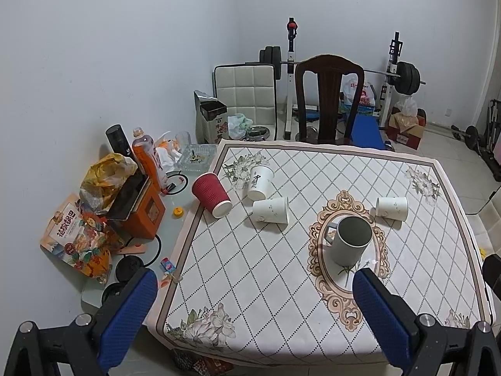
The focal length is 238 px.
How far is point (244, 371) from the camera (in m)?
0.623
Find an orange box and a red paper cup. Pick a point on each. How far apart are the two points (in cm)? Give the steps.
Orange box: pixel (139, 208), depth ≈ 56.4 cm
Red paper cup: pixel (211, 194), depth ≈ 64.4 cm
Difference in the image plane ≈ 18.4 cm
Depth difference = 64.4 − 56.4 = 8.0 cm
Straight-line distance = √(difference in the image plane² + depth difference²) = √(18.4² + 8.0²) = 20.1 cm
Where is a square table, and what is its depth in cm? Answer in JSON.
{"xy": [271, 285], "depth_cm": 52.5}
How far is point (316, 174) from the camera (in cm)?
76.7
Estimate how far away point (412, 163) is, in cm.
78.5
